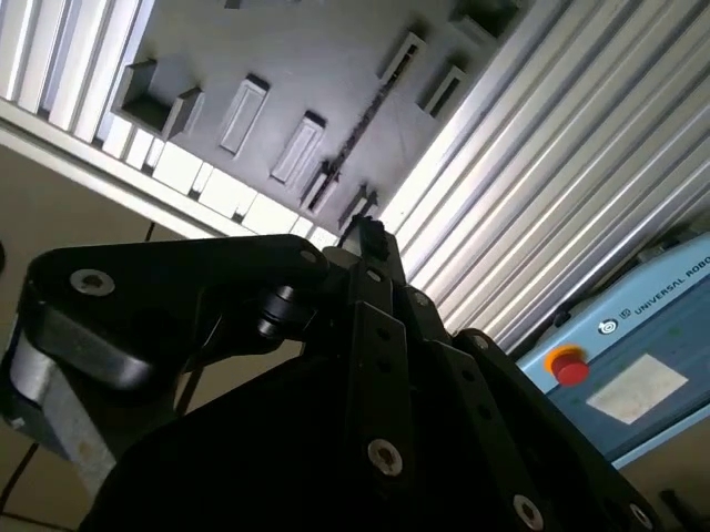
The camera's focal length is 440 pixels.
Could you estimate how far point (135, 267) is from the camera?
1) 27.5 centimeters
2) 18.2 centimeters
3) 12.0 centimeters
4) 7.9 centimeters
-> 4
i need the depth for point (687, 381)
1) 43.3 centimeters
2) 178.1 centimeters
3) 87.8 centimeters
4) 361.1 centimeters
-> 1
Would point (212, 215) be more than 80 centimeters from the camera in this shot?
1) Yes
2) No
-> 2
What is the Euclidean distance between point (687, 381) and point (212, 215)?
1) 125.7 centimeters
2) 48.2 centimeters
3) 77.9 centimeters
-> 2
If you stretched a string from point (135, 267) straight to point (140, 195), how long would it be?
1) 31.8 centimeters
2) 15.8 centimeters
-> 1
how far is it point (104, 420) to point (563, 146)
1) 36.3 centimeters
2) 19.3 centimeters
-> 1
Is point (140, 195) nearer to the point the photo was taken from than point (104, 420)?
1) Yes
2) No
-> 2
Point (212, 188) — depth?
1) 19.1 centimeters
2) 35.6 centimeters
-> 2
